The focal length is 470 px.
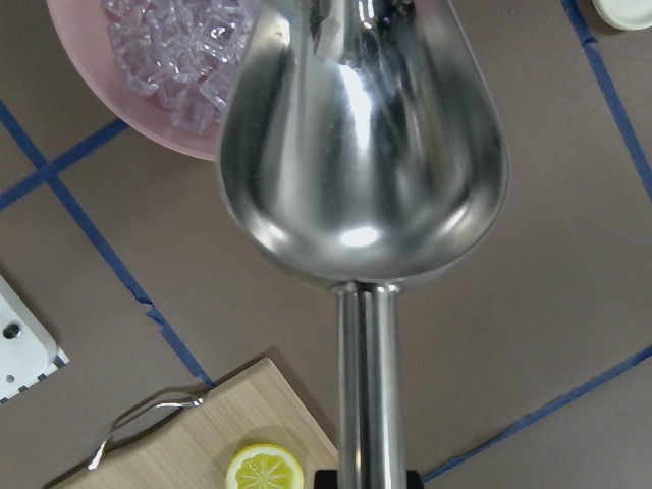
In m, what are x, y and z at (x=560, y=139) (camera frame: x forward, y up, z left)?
(0.370, 0.082, -0.184)

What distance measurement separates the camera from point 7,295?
361 mm

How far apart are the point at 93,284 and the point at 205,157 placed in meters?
0.179

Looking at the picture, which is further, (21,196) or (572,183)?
(572,183)

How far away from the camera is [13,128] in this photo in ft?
1.127

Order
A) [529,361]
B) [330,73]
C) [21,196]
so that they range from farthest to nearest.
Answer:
1. [529,361]
2. [21,196]
3. [330,73]

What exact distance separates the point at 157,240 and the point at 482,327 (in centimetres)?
27.7

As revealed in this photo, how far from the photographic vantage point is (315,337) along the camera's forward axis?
394mm

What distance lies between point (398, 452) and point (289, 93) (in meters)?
0.092

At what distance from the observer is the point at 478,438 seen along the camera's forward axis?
0.426m

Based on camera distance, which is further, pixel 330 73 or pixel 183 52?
pixel 183 52

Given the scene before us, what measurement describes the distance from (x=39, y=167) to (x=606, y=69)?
1.432 feet

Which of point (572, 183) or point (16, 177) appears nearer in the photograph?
point (16, 177)

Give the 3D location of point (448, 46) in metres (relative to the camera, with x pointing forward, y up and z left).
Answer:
(0.125, 0.052, -0.032)

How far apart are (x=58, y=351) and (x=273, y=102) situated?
0.354m

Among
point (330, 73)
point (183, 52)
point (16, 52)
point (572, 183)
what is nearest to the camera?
point (330, 73)

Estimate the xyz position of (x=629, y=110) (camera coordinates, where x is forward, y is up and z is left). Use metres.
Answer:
(0.368, 0.104, -0.237)

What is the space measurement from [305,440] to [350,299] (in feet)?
1.051

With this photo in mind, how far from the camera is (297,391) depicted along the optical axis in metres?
0.404

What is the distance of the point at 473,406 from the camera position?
41.8cm

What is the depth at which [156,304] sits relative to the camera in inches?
14.95

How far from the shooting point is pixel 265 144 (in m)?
0.124

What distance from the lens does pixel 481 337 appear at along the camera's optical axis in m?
0.404
